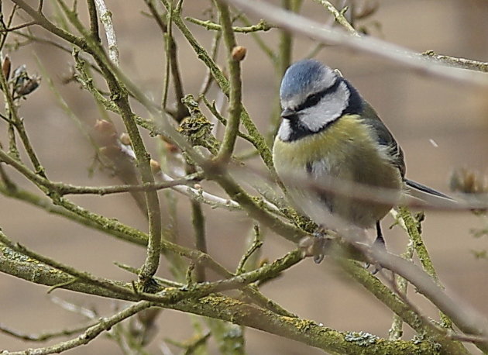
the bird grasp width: 1.8 inches
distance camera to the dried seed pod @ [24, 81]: 17.1 inches
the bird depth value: 19.3 inches
